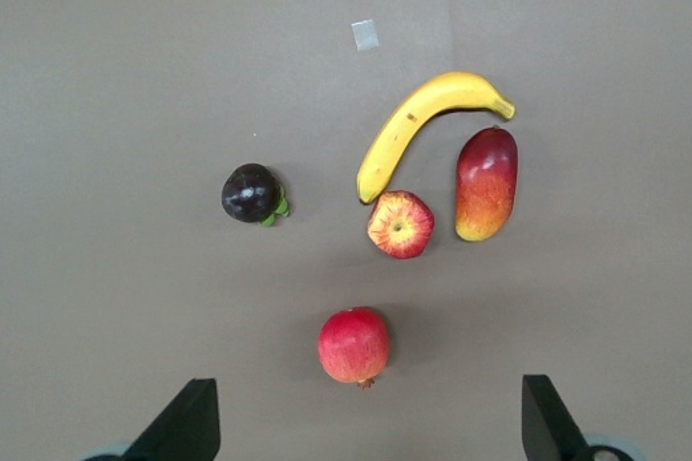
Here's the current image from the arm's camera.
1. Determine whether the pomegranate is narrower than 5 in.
yes
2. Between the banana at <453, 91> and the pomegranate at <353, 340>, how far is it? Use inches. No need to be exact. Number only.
11
